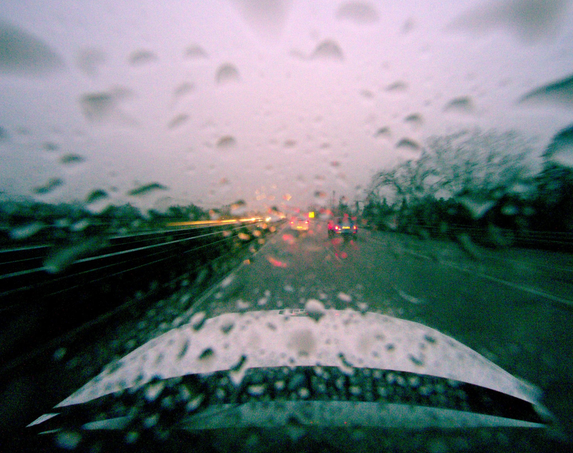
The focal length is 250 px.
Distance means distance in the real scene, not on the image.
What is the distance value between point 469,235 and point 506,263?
8.92m

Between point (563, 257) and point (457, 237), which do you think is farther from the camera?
point (457, 237)

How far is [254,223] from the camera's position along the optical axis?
26826 mm

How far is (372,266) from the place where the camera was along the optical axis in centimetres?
715

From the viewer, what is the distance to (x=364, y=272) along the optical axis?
22.1 feet

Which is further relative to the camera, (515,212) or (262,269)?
(515,212)

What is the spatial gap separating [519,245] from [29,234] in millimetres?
27507

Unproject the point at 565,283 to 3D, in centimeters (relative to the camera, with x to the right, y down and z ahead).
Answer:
(625, 125, 536)

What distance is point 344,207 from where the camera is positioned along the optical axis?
15.3 meters

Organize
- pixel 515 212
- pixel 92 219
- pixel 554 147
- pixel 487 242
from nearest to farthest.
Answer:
pixel 487 242 → pixel 515 212 → pixel 92 219 → pixel 554 147

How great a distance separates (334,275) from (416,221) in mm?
23402

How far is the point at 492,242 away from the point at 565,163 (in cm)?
2914

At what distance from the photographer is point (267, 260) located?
28.4 ft

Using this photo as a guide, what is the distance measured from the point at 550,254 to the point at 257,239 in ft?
45.1

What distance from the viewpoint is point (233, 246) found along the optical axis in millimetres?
11867

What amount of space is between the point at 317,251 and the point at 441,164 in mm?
26537

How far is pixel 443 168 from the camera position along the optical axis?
29.4 metres

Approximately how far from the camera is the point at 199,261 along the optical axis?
7677 millimetres

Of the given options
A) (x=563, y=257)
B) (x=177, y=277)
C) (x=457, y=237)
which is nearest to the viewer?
(x=177, y=277)

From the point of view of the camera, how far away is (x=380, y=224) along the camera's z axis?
15.0 metres

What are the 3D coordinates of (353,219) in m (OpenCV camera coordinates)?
(4.17, -0.47, 15.22)

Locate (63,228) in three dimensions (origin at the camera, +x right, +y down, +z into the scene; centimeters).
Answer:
(-1537, 13, 1779)

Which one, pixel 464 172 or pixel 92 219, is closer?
pixel 464 172
